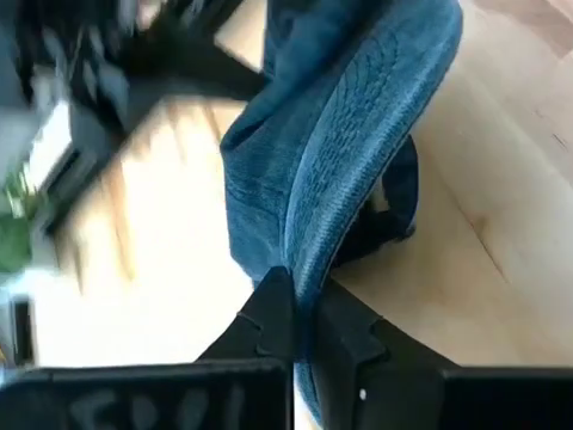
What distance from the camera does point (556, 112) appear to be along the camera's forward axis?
187 mm

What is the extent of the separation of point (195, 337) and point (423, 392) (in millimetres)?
296

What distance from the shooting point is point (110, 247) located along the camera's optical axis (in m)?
0.415

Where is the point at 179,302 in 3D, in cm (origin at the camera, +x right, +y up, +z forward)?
(-9.3, -7.6, 33.2)

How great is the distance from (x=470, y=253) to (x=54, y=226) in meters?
0.499

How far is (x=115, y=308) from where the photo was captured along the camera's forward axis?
1.283ft

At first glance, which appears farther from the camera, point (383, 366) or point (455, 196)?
point (455, 196)

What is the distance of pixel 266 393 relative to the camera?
36 mm

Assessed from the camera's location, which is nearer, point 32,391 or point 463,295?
point 32,391

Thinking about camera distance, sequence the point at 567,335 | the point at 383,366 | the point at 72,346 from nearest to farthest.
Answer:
1. the point at 383,366
2. the point at 567,335
3. the point at 72,346

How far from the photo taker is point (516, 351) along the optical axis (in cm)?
18.3

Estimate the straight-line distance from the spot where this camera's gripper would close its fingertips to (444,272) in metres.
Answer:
0.125

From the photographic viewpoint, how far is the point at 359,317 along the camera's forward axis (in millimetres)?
76

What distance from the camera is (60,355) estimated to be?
451mm

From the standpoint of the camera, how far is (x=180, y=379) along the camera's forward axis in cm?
3.5

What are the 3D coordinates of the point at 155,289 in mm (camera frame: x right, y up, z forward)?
(-122, -70, 354)

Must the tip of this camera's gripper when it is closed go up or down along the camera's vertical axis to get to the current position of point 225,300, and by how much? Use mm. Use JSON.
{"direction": "down", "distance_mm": 46}

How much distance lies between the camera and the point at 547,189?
0.606 ft

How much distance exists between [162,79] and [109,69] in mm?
25

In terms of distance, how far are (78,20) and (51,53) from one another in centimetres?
2.0

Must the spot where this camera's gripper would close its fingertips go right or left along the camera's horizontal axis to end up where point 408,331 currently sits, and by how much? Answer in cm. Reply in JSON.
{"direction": "right", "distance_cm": 6.2}

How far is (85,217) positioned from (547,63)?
1.523 feet

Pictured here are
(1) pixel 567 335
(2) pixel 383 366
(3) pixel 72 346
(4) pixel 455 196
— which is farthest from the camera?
(3) pixel 72 346

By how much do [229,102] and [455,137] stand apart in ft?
0.400

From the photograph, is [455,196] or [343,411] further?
[455,196]

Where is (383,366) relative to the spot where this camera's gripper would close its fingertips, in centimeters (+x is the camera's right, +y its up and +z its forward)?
(1.0, -0.2, -5.1)

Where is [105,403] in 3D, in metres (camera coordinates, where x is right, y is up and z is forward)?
(-0.017, -0.018, 0.035)
